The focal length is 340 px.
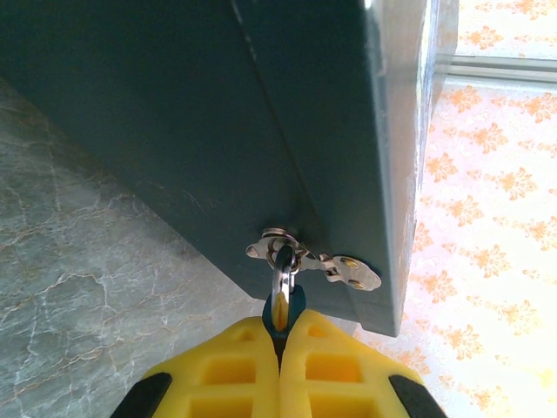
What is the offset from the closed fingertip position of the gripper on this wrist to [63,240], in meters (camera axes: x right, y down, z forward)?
(-0.072, -0.024, 0.021)

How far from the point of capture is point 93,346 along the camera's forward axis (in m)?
0.137

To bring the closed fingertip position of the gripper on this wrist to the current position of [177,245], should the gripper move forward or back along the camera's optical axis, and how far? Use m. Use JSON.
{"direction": "forward", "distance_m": 0.067}

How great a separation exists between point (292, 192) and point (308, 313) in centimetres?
3.4

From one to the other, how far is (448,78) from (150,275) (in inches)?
28.05

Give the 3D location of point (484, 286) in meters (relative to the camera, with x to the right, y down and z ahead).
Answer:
(0.352, 0.128, 0.569)

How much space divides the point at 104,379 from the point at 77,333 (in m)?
0.032

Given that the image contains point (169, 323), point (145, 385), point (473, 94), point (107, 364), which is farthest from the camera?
point (473, 94)

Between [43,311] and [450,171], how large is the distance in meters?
0.670

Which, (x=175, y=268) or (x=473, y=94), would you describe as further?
(x=473, y=94)

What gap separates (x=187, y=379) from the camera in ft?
0.204

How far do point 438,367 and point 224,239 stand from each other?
596 millimetres

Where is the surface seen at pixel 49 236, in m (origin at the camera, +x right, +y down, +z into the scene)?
(-0.073, 0.009, 0.110)

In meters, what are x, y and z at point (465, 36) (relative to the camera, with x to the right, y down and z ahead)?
(0.334, -0.304, 0.593)

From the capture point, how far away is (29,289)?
110 mm

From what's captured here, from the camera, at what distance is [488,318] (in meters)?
0.556

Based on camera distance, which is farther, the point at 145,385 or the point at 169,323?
the point at 169,323

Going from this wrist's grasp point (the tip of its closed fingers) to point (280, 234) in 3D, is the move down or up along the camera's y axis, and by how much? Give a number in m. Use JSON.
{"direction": "up", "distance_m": 0.028}

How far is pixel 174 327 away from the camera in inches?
6.95

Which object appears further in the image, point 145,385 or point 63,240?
point 63,240

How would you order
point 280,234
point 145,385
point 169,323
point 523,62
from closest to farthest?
1. point 145,385
2. point 280,234
3. point 169,323
4. point 523,62

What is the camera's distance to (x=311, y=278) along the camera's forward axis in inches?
5.10

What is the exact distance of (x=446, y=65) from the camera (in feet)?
1.950

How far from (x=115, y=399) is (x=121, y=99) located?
0.148m

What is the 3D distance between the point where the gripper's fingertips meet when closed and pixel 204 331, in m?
0.120

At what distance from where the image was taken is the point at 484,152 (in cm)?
61.7

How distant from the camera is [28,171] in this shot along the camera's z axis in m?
0.100
